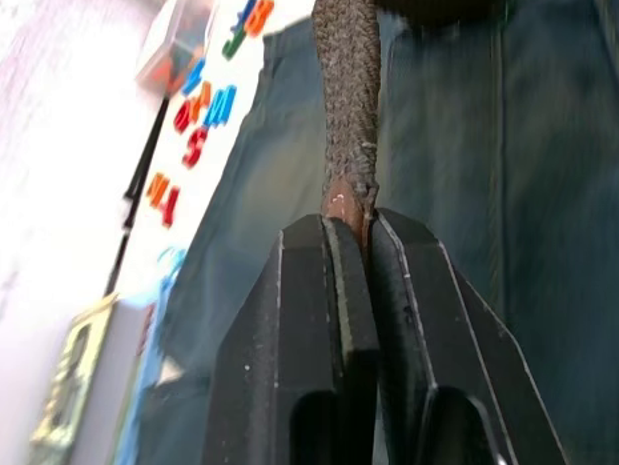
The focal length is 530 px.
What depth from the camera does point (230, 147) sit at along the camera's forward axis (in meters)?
0.467

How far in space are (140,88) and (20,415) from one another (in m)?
0.413

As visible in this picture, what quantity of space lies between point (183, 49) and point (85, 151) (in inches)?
6.71

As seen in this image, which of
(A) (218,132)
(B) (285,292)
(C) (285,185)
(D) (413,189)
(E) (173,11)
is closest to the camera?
(B) (285,292)

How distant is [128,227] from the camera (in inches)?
24.80

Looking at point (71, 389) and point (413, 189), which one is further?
point (71, 389)

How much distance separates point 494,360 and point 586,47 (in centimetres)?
15.6

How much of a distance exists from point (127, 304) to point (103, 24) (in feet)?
1.456

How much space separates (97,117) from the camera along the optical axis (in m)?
0.650

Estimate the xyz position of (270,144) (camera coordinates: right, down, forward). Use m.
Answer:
(-0.030, -0.067, 0.390)

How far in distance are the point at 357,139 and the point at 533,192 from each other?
0.311ft

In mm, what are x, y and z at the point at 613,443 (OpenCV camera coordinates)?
(75, 52, 127)

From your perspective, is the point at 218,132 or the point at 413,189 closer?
the point at 413,189

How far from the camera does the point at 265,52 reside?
0.442 m

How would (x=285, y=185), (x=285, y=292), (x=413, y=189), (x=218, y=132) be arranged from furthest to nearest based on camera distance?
(x=218, y=132) > (x=285, y=185) > (x=413, y=189) > (x=285, y=292)

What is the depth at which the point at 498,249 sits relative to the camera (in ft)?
0.577

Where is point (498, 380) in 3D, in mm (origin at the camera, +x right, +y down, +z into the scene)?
(22, 17, 60)

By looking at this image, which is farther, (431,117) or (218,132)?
(218,132)

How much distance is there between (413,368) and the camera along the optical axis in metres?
0.063

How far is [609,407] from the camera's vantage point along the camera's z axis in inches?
5.13

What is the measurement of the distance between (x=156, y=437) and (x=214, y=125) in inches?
11.50

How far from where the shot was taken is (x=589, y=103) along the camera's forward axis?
0.166 meters

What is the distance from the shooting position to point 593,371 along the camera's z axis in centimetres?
13.6
